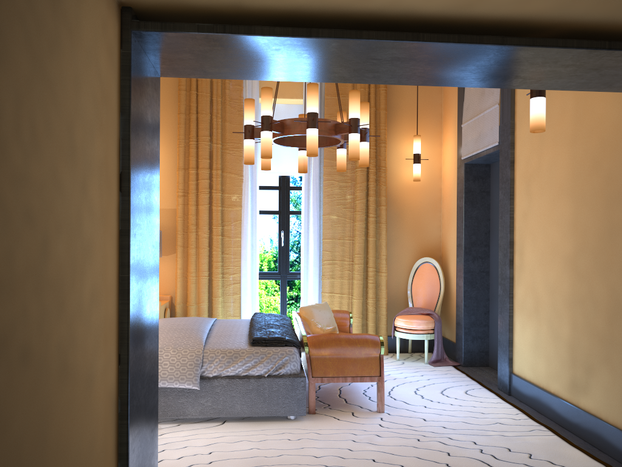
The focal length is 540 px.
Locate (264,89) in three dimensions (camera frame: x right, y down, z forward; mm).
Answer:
(-351, -1171, 4070)

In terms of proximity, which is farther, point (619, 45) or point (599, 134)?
point (599, 134)

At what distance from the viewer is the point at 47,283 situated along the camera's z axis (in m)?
1.37

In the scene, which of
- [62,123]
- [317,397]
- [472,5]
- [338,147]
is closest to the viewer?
[62,123]

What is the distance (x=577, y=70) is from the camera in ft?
8.17

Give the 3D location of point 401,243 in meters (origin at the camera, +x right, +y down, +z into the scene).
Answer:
(1.09, -0.02, 6.48)

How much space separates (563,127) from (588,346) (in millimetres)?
1550

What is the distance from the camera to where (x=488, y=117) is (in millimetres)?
5079

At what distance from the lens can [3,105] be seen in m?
1.13

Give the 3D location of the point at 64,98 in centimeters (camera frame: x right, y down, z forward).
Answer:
(-68, -40, 147)

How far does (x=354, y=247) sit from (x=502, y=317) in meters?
2.01

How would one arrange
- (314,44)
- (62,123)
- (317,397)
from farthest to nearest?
(317,397)
(314,44)
(62,123)

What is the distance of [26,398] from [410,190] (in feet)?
18.5

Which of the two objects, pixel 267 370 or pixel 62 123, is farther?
pixel 267 370

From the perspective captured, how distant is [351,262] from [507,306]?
2.06 m

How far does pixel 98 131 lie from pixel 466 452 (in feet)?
9.31

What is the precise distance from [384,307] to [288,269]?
4.10 feet

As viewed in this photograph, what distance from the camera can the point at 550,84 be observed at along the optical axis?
8.89 ft

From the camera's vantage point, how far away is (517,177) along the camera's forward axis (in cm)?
460

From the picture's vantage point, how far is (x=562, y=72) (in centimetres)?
251

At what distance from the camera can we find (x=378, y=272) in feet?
20.7

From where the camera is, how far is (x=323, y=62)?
2397mm
